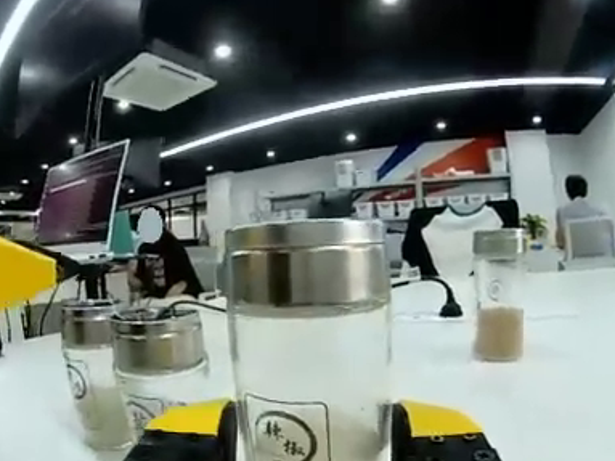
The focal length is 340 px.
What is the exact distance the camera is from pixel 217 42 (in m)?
2.871

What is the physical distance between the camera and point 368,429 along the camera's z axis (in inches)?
3.53

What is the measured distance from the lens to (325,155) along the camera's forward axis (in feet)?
18.778

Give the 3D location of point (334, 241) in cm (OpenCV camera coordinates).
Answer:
(0.7, 0.3, 8.9)

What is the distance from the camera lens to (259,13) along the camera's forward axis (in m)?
2.527

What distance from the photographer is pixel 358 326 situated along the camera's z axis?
90 millimetres

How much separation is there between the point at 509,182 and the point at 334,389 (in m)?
5.176

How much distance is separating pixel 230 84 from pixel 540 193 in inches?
174.35

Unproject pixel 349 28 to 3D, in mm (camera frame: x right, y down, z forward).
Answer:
(387, -1947, 2817)

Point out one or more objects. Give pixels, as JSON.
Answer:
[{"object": "tall glass seasoning bottle", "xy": [305, 349]}]

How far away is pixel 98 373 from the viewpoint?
0.484 ft

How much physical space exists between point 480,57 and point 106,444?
4229 millimetres

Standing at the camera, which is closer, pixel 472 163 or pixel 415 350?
pixel 415 350

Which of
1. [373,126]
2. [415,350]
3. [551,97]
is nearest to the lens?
[415,350]

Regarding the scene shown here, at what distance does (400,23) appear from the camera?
2706 millimetres

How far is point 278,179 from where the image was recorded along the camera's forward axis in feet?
18.788

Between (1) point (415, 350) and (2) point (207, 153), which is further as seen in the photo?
(2) point (207, 153)

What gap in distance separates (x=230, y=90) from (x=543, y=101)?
4.416 m
